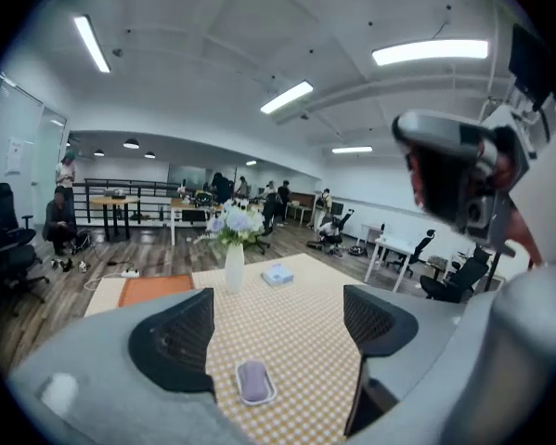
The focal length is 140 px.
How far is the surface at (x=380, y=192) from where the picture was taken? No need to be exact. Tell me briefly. Approximately 4.3 meters.
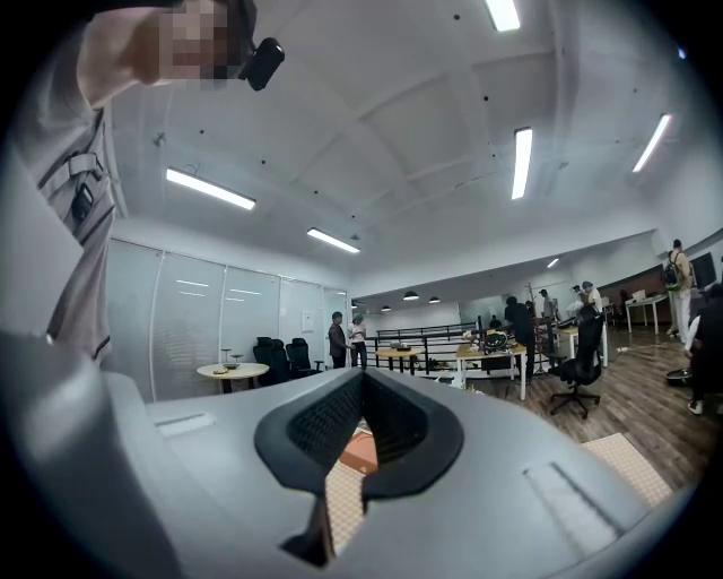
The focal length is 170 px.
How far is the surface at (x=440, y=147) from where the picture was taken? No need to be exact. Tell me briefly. Approximately 2.1 meters.
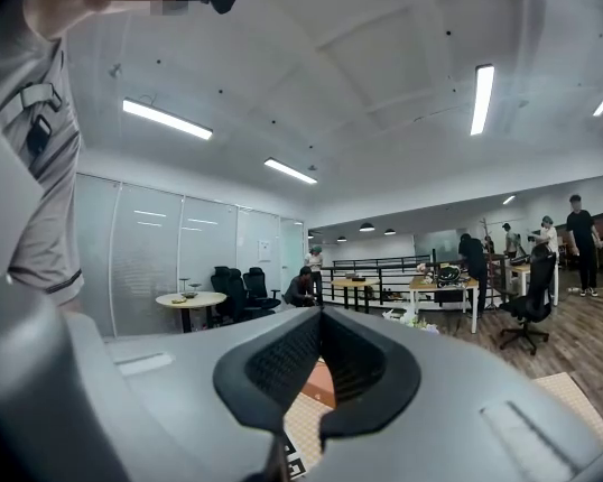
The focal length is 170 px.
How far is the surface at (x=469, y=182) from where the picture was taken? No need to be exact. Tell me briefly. Approximately 2.3 meters.
